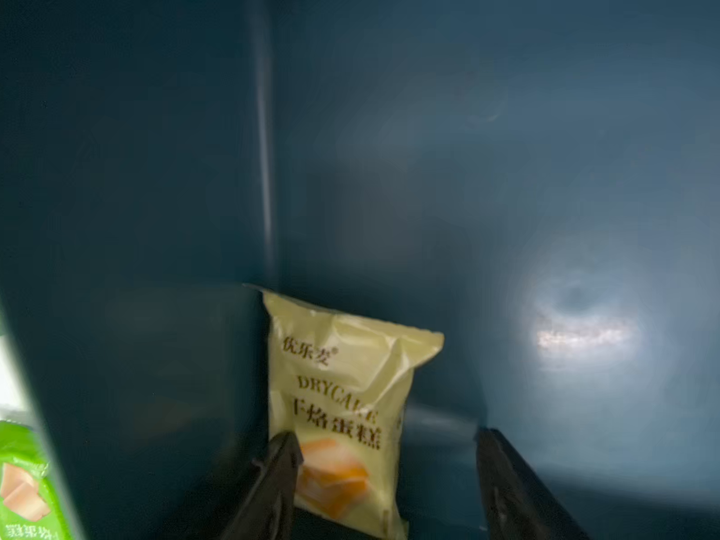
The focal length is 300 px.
The surface at (x=364, y=362) is at a depth of 3.1 in.
The camera sees the surface at (x=410, y=42) at a depth of 2.8 in.
The camera sees the surface at (x=198, y=503) at a depth of 3.1 in.
Measured point to point, the surface at (x=449, y=191) and the surface at (x=364, y=362) are 1.8 in apart.
As the crow flies, the surface at (x=198, y=503) to the surface at (x=410, y=42) is 4.6 in.
From where the picture was taken, the surface at (x=388, y=190) is about 3.2 in away.
